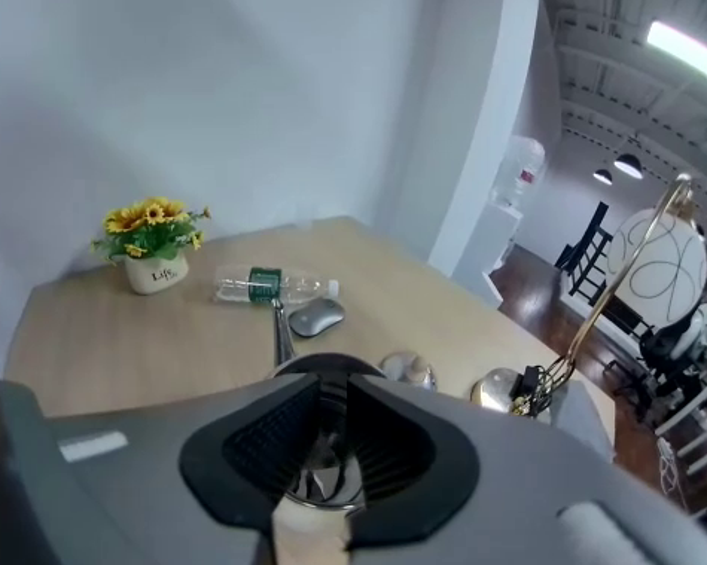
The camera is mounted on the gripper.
### Okay, the surface at column 179, row 265 versus the surface at column 529, row 266: which one's closer to the camera?
the surface at column 179, row 265

### Okay, the surface at column 273, row 133 versus the surface at column 401, row 237: which one's closer to the camera?
the surface at column 273, row 133

### Okay, the surface at column 340, row 256 versus the surface at column 371, row 241: which one's closer to the camera?
the surface at column 340, row 256

### what depth is the surface at column 271, row 64 at
~14.8 inches

### Estimate how far the surface at column 371, row 241 lies from the surface at column 529, row 266 in the physical scene.
~130.0 inches

### How far is the surface at column 179, row 265 away from the surface at column 271, row 64?
~20.3 inches

